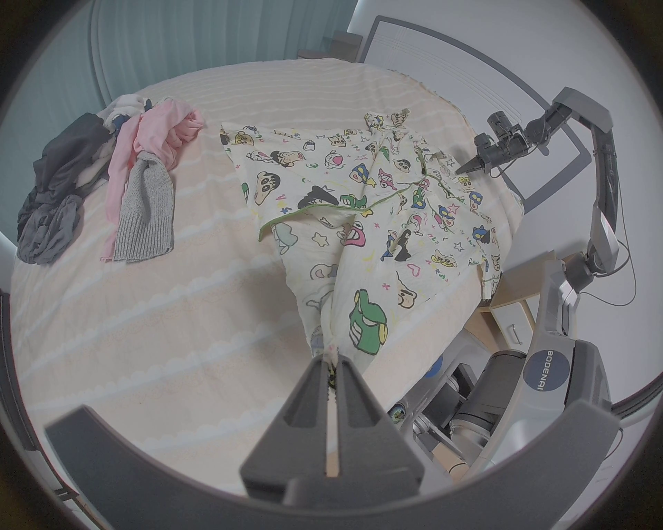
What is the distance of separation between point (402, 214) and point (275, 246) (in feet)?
0.694

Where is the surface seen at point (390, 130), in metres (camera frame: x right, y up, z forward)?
(0.160, 0.364, 0.399)

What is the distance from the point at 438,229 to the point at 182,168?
0.471m

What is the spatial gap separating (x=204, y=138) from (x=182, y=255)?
261 mm

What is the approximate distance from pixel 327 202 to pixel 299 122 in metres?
0.304

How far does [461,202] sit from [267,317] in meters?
0.437

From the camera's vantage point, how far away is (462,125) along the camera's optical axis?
50.1cm

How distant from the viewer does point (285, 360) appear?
0.168 metres

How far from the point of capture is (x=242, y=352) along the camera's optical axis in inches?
6.34

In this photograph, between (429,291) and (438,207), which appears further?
(438,207)

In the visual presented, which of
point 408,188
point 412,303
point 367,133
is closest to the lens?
point 412,303

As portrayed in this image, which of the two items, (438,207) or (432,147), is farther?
(432,147)

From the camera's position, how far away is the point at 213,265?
18.7 centimetres

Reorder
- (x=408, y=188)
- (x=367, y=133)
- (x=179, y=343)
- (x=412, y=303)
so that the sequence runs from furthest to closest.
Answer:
(x=367, y=133)
(x=408, y=188)
(x=412, y=303)
(x=179, y=343)

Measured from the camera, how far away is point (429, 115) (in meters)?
0.481

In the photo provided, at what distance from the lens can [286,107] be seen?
0.368 m

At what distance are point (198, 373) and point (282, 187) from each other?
23.3 centimetres

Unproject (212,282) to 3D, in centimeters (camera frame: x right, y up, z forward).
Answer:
(-13.4, -2.0, 18.0)

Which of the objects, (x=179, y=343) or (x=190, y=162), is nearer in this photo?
(x=179, y=343)

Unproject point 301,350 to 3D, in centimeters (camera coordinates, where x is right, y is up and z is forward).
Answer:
(-3.1, -9.0, 17.6)

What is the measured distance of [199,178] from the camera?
226mm

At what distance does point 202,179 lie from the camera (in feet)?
0.742

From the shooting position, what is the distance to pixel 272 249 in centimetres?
21.3
